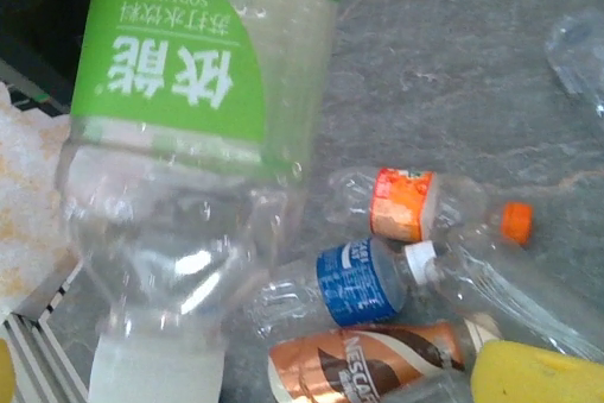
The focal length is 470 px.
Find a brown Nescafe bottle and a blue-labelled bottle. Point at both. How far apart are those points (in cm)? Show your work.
Brown Nescafe bottle: pixel (368, 361), depth ≈ 32.3 cm
Blue-labelled bottle: pixel (362, 279), depth ≈ 34.6 cm
Gap across the image ≈ 5.3 cm
Depth gap = 34.6 - 32.3 = 2.3 cm
Straight-line distance = sqrt(gap across the image^2 + depth gap^2) = sqrt(5.3^2 + 2.3^2) = 5.8 cm
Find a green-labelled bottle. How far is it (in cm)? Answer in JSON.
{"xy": [203, 83], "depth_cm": 9.7}
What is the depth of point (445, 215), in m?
0.352
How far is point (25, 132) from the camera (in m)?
0.605
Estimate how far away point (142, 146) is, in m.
0.097
